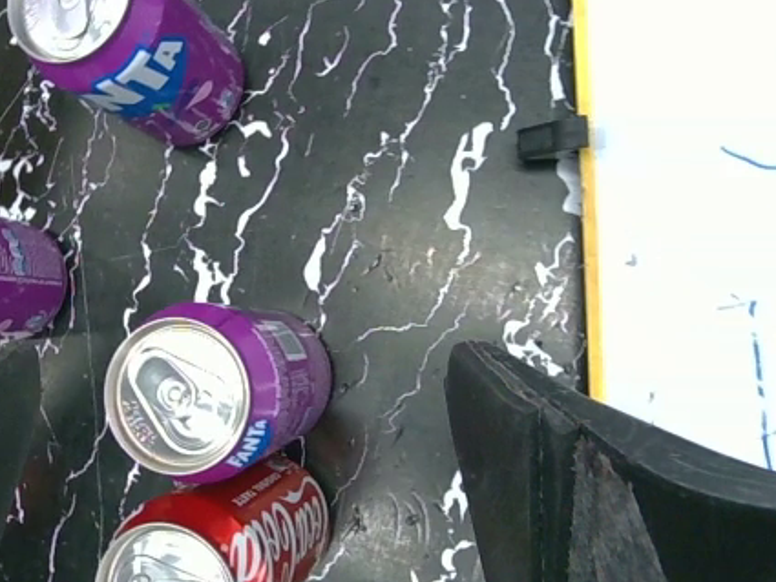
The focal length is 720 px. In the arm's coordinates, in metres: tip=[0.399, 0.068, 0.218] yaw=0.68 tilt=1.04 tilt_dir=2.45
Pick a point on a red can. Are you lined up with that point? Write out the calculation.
Red can: at (201, 568)
Where the gripper would land if lowered straight down: (392, 359)
Error right in the picture ~ -0.047 m
Error up in the picture ~ -0.070 m
Picture right, in the arm's axes = (cos(yaw), sin(yaw)) = (cos(0.68), sin(0.68)) = (0.778, 0.629)
Picture up, in the arm's axes = (-sin(yaw), cos(yaw)) = (-0.629, 0.778)
Move = error right * picture right + error up * picture up = -0.047 * (0.778, 0.629) + (-0.070) * (-0.629, 0.778) = (0.007, -0.084) m
Goal = tip + move = (0.399, 0.068) + (0.007, -0.084) = (0.406, -0.016) m
Length of the move = sqrt(0.007**2 + (-0.084)**2) = 0.084 m
Lined up (within 0.02 m)? 0.084 >= 0.02, so no
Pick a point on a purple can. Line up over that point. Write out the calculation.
Purple can: at (101, 19)
Where the gripper would land if lowered straight down: (392, 359)
Error right in the picture ~ -0.088 m
Error up in the picture ~ 0.126 m
Picture right, in the arm's axes = (cos(yaw), sin(yaw)) = (cos(0.68), sin(0.68)) = (0.778, 0.629)
Picture up, in the arm's axes = (-sin(yaw), cos(yaw)) = (-0.629, 0.778)
Move = error right * picture right + error up * picture up = -0.088 * (0.778, 0.629) + 0.126 * (-0.629, 0.778) = (-0.148, 0.043) m
Goal = tip + move = (0.399, 0.068) + (-0.148, 0.043) = (0.251, 0.111) m
Length of the move = sqrt((-0.148)**2 + 0.043**2) = 0.154 m
Lined up already (within 0.02 m)? 0.154 >= 0.02, so no
